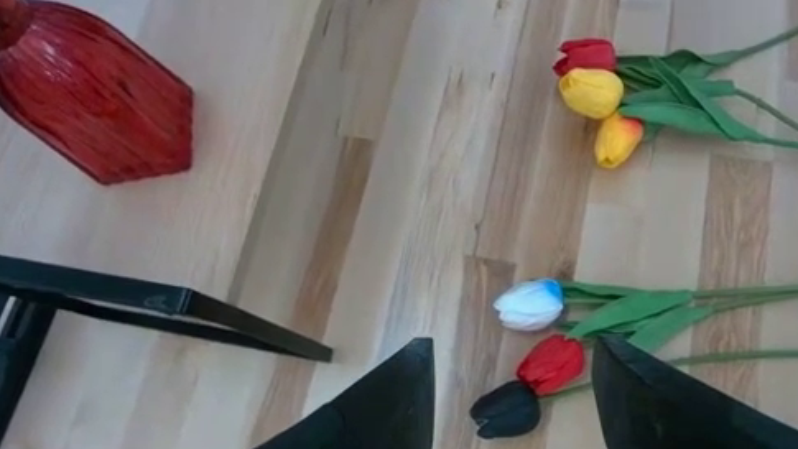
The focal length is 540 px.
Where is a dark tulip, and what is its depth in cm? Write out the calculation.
Position in the image: (505, 411)
Edges: (476, 422), (538, 400)
Span in the image = sqrt((538 - 476)**2 + (422 - 400)**2) = 66 px
Physical span ~ 4.3 cm
Depth = focal length * physical span / span in the image = 540 * 4.3 / 66 = 35.2 cm
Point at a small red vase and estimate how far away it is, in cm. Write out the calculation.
Position in the image: (74, 81)
Edges: (41, 137), (119, 32)
Span in the image = sqrt((119 - 41)**2 + (137 - 32)**2) = 131 px
Physical span ~ 6.0 cm
Depth = focal length * physical span / span in the image = 540 * 6.0 / 131 = 24.7 cm
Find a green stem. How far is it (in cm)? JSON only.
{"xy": [790, 354], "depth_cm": 36.6}
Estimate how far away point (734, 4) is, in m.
0.447
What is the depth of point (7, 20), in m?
0.212
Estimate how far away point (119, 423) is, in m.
0.394
